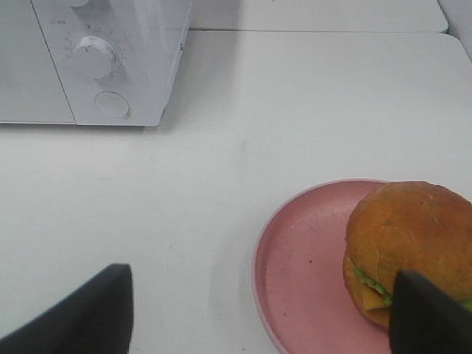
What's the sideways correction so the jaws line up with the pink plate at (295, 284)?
I'd say 2.9 cm right.

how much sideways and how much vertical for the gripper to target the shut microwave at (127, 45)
12.7 cm left and 3.0 cm up, roughly.

